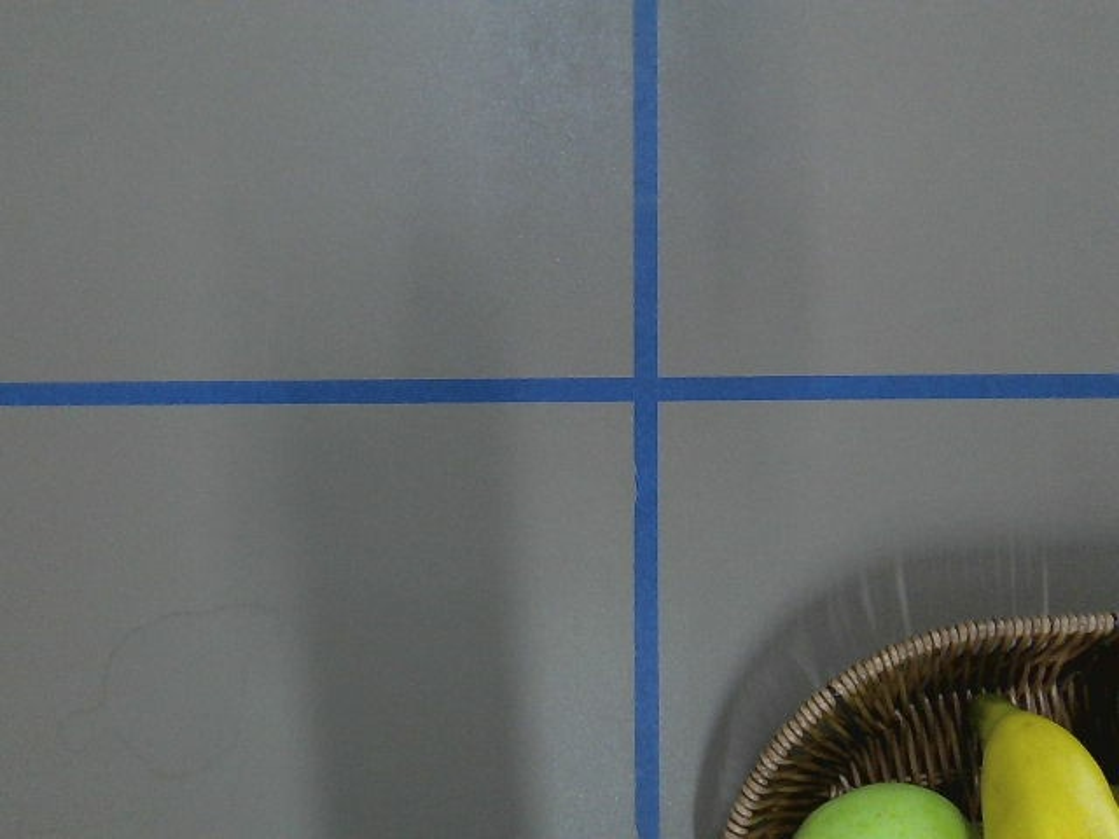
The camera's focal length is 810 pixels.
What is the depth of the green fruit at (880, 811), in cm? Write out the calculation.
Physical span ≈ 5.0 cm
Endpoints: (813, 811), (959, 811)
Span in pixels = 959 - 813 = 146 px
Depth = focal length · physical span / span in pixels = 810 · 5.0 / 146 = 27.7 cm
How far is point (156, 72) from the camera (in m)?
0.342
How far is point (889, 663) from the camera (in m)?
0.287
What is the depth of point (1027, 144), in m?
0.330
